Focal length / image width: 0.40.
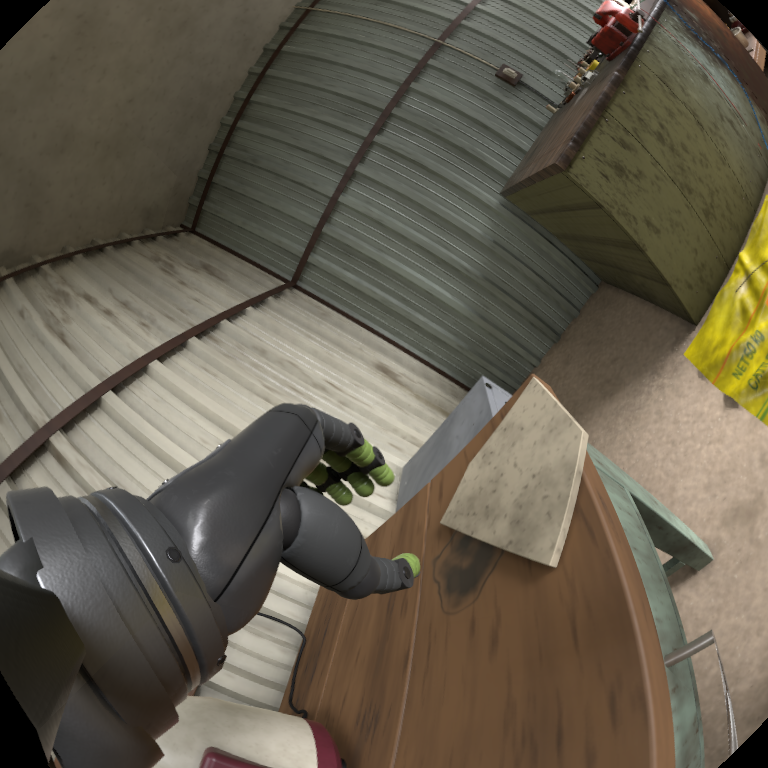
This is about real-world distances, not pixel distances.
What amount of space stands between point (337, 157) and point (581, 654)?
181.0 centimetres

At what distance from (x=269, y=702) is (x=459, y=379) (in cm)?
173.0

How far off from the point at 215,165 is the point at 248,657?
7.301 ft

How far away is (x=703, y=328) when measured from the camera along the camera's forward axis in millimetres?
627

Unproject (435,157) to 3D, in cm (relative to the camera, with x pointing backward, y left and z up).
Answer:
(-124.0, -26.0, 114.3)

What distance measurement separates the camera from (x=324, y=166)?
52.49 inches

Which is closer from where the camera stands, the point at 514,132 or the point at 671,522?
the point at 671,522

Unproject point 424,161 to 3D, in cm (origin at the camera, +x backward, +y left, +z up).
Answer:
(-124.1, -20.2, 110.9)

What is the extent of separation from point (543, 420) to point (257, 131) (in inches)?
77.95

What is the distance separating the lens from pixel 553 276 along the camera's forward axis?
1.420 metres

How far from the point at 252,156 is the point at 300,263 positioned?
0.754 meters

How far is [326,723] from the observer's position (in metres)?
0.185

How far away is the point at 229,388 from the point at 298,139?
1.400 m

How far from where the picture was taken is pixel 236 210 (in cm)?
150.2

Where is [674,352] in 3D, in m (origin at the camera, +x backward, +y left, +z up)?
(-0.741, -1.037, 0.112)

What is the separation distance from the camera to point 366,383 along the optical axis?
1.271m

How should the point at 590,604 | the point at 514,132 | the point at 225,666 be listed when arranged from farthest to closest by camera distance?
the point at 514,132
the point at 225,666
the point at 590,604

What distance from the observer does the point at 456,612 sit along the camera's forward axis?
0.185 metres

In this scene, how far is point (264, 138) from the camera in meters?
1.269

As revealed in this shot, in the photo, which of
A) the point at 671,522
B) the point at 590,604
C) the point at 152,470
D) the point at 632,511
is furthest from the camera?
the point at 152,470

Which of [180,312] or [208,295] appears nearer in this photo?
[180,312]

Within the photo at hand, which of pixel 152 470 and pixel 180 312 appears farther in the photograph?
pixel 180 312

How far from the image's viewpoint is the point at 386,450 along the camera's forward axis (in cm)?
103.2
